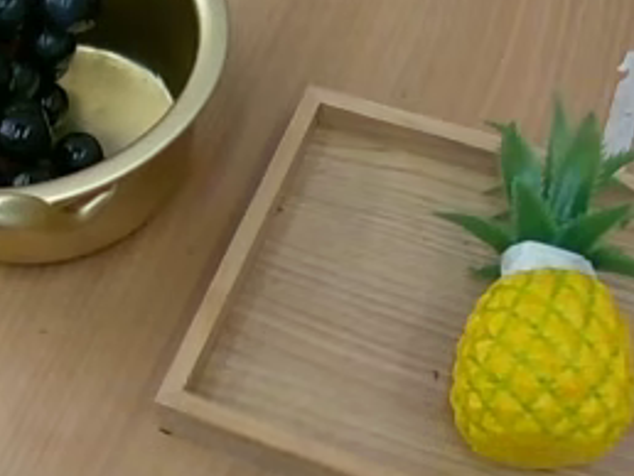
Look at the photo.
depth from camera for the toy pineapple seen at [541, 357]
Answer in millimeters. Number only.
301
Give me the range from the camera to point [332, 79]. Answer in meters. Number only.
0.449
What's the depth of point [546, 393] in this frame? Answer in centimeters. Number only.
29.6
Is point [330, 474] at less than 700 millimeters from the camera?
Yes.
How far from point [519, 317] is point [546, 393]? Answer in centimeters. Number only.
2.7
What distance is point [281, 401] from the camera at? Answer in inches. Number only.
13.7
